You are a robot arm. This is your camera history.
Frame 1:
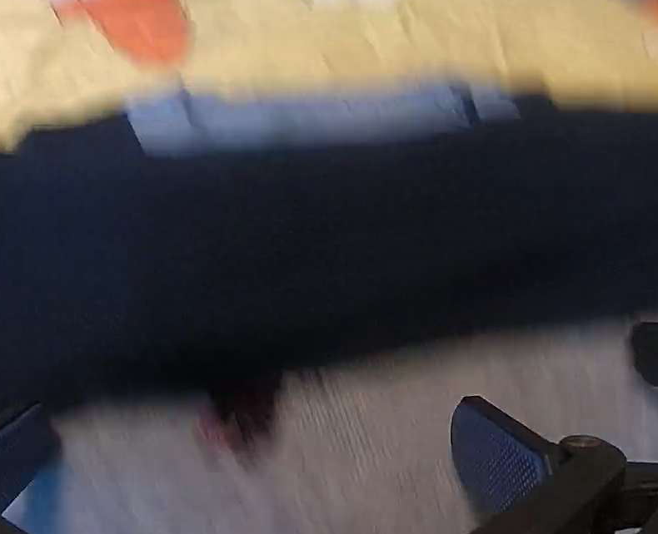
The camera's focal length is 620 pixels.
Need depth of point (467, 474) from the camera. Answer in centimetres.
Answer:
13
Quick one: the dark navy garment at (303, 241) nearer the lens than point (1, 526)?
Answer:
no
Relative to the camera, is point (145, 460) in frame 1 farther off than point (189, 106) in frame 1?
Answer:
no
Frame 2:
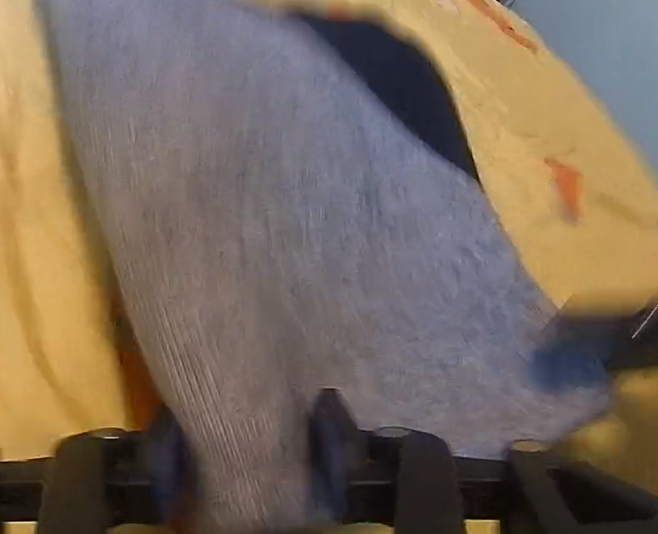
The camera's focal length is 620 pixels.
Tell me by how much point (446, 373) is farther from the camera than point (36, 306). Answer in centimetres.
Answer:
4
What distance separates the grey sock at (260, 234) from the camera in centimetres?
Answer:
19
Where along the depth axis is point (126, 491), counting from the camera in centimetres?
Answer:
9
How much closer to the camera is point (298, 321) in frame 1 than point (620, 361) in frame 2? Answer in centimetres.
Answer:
3
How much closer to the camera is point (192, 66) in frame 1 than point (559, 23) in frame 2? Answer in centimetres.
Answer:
99
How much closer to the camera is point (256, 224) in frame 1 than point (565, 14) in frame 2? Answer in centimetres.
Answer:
110
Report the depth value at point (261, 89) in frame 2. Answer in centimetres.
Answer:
22
